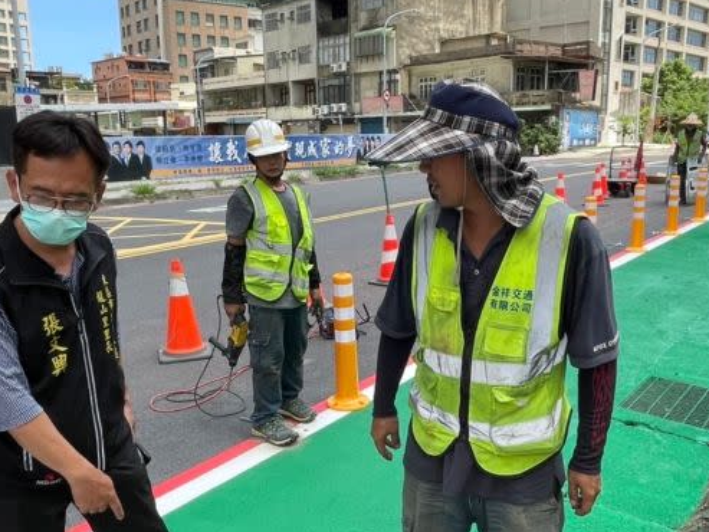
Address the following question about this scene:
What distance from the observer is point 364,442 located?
4.48 meters

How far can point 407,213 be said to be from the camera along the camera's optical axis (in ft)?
48.4

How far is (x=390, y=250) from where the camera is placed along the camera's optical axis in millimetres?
8298

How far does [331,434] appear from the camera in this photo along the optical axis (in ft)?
15.1

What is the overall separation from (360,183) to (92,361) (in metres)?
21.7

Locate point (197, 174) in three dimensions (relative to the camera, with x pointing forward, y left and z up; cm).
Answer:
(2446, 527, 306)

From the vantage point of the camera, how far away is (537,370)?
194 centimetres

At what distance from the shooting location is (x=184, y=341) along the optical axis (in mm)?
6464

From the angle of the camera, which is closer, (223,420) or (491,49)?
(223,420)

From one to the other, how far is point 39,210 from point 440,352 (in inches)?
47.9

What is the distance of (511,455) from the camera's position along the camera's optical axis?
6.38 feet

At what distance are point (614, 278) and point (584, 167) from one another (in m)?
22.7

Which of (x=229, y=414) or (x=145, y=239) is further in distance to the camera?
(x=145, y=239)

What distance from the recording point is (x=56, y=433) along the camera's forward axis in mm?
2021

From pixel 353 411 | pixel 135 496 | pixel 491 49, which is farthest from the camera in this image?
pixel 491 49

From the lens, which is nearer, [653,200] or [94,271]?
[94,271]

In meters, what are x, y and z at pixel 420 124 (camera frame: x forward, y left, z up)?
(2.01, -0.19, 0.39)

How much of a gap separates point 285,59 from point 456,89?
72.3 m

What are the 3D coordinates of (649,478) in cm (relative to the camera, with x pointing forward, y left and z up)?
(392, -167, -120)

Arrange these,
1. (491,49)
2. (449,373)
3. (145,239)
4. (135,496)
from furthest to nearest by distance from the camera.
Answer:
(491,49) > (145,239) > (135,496) > (449,373)

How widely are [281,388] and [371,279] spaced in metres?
4.43

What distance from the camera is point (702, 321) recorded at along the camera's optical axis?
6823 millimetres

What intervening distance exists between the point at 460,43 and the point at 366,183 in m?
38.0
